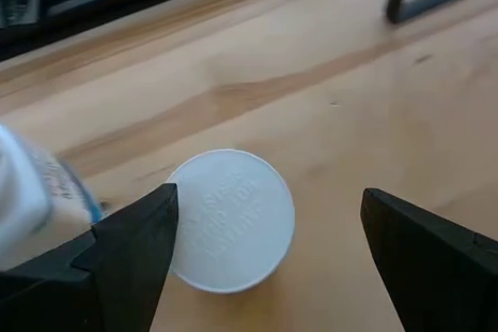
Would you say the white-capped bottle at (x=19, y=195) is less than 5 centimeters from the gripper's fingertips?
no

